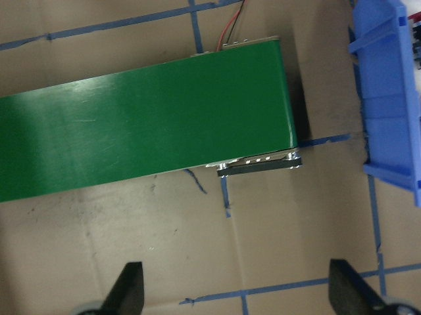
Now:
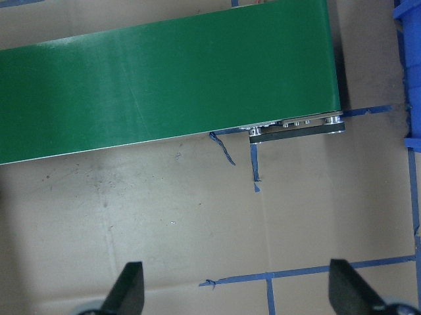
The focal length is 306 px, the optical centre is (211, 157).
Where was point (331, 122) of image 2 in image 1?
[289, 158]
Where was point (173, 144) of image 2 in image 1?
[148, 176]
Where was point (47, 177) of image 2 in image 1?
[32, 210]
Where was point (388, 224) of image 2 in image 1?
[350, 242]
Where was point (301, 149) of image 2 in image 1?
[268, 177]
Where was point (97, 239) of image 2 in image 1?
[83, 265]
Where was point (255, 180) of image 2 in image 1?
[226, 206]
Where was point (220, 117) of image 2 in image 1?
[187, 157]
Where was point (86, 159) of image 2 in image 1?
[68, 193]
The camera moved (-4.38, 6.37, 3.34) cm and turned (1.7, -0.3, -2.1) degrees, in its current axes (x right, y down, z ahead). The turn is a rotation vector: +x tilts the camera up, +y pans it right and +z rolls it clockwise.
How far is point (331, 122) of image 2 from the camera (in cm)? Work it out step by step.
In image 1: (289, 158)
Lens distortion: small
Without the rotation = (289, 158) rotated by (-1.7, 0.3, 2.1) degrees = (291, 170)
Shift in y = 170 − 122 = 48 px
Pixels from centre = 170 − 157 = 13 px
Depth = (focal length × move down − pixels from centre × move ahead) / shift = (306 × 6.37 − 13 × 3.34) / 48 = (1949.22 − 43.42) / 48 = 1905.8 / 48 = 39.7 cm
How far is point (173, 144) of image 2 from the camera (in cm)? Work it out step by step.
In image 1: (148, 176)
Lens distortion: small
Without the rotation = (148, 176) rotated by (-1.7, 0.3, 2.1) degrees = (149, 183)
Shift in y = 183 − 144 = 39 px
Pixels from centre = 183 − 157 = 26 px
Depth = (focal length × move down − pixels from centre × move ahead) / shift = (306 × 6.37 − 26 × 3.34) / 39 = (1949.22 − 86.84) / 39 = 1862.38 / 39 = 47.8 cm
